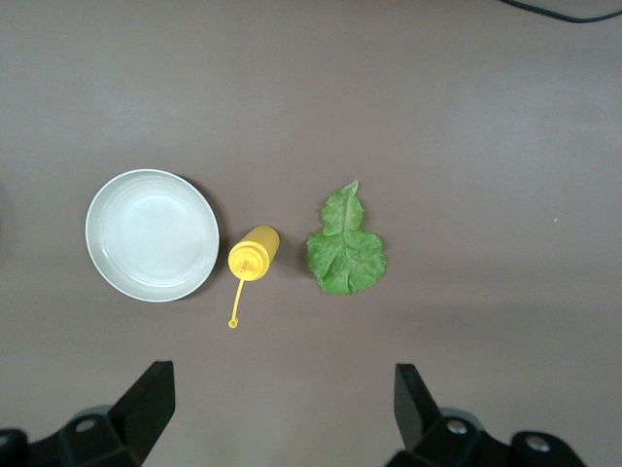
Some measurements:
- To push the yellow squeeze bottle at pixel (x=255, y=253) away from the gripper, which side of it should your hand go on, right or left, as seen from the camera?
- right
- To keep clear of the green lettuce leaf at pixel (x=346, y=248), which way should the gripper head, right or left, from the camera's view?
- left
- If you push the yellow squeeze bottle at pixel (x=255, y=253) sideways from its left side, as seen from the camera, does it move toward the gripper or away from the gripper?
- toward the gripper
